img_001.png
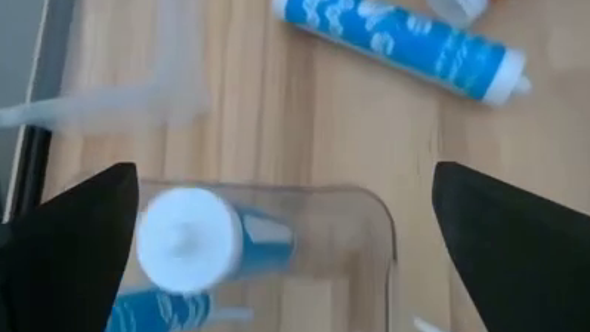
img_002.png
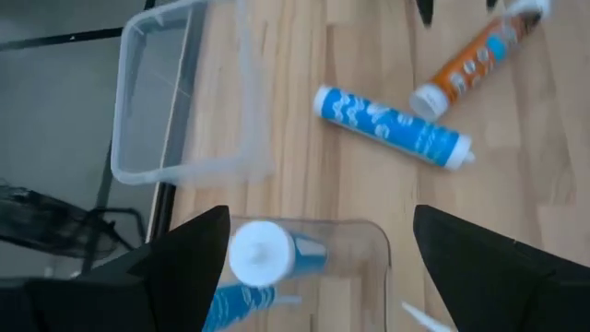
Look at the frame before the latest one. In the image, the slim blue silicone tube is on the right.
